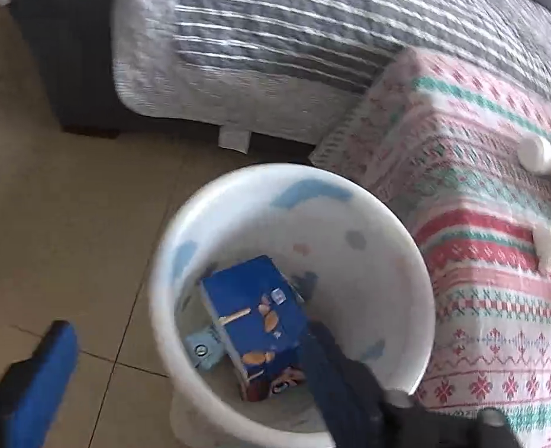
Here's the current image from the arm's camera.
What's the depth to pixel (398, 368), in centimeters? About 22.1 cm.
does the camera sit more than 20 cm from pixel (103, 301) Yes.
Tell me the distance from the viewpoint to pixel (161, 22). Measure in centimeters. About 38.1 cm.
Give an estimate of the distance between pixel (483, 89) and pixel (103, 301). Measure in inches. About 22.7 in.
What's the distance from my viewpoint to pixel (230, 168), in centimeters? About 64.6 cm.
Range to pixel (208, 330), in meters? About 0.309 m.
